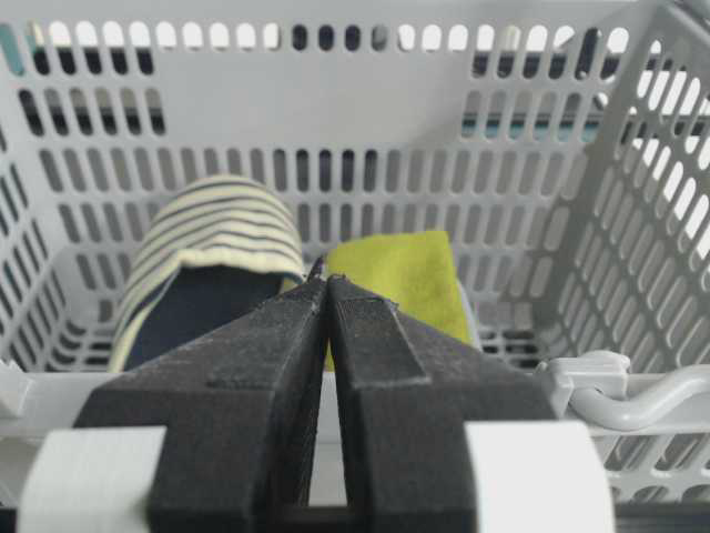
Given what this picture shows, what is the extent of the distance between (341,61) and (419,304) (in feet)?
0.51

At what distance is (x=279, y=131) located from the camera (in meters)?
0.46

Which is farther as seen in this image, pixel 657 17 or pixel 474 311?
pixel 474 311

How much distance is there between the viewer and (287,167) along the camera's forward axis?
18.91 inches

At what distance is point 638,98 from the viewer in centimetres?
41.6

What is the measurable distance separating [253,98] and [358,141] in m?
0.07

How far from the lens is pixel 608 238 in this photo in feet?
1.49

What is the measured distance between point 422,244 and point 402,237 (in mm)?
14

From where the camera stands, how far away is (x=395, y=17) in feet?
1.33

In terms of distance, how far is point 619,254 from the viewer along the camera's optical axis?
438 mm

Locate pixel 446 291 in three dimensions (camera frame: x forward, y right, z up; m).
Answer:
(0.417, 0.061, -0.017)

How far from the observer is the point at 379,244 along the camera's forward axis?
17.50 inches

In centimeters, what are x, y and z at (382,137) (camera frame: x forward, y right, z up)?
(46.7, 2.6, 8.2)

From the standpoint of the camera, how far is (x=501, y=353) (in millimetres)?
531

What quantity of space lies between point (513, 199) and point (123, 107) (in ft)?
0.89

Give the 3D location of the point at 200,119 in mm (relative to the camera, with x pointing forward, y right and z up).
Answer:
(454, -91, 92)

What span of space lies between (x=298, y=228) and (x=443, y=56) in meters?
0.17

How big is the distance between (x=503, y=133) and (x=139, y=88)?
236 mm

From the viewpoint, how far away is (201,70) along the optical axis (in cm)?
43.0
